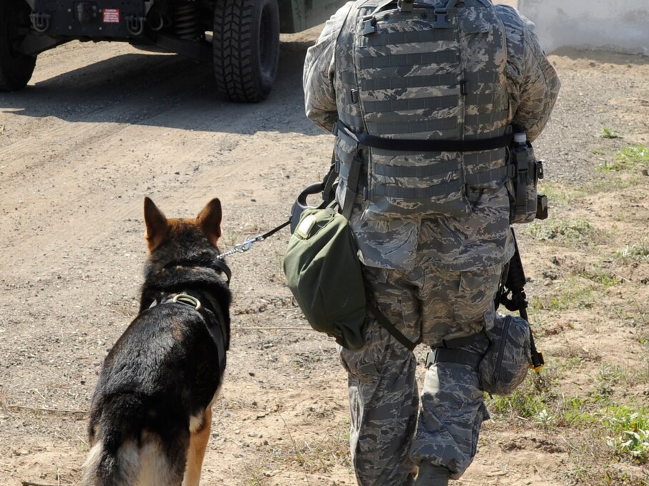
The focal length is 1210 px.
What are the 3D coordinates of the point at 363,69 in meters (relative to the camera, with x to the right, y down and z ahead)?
(0.09, -0.41, 2.87)

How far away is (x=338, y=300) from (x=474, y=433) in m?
0.50

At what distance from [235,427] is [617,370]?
4.44 feet

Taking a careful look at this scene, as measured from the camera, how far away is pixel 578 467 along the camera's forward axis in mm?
3593

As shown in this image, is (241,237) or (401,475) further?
(241,237)

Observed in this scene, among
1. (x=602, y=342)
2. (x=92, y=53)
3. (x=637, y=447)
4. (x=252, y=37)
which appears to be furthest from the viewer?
(x=92, y=53)

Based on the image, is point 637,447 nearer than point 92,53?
Yes

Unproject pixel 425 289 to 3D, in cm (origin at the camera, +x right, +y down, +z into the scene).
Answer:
(25, 12, 299)

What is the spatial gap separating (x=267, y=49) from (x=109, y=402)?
592 cm

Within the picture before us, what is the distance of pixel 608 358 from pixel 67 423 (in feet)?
6.21

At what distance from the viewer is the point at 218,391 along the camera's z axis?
334 cm

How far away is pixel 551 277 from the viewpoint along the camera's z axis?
17.0 ft

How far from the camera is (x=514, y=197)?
301 cm

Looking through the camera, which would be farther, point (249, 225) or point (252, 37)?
point (252, 37)

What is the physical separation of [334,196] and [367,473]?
2.35ft

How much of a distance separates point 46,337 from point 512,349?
2.17m

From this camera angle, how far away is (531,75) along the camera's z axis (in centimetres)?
291

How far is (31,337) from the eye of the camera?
4.67 meters

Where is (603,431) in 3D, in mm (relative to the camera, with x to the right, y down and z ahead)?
(885, 601, 3797)

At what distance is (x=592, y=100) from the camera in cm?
861

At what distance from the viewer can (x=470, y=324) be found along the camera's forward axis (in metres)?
3.07

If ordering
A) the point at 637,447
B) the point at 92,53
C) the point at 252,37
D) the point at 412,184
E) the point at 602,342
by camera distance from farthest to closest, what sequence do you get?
the point at 92,53 → the point at 252,37 → the point at 602,342 → the point at 637,447 → the point at 412,184

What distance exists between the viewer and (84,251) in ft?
18.3
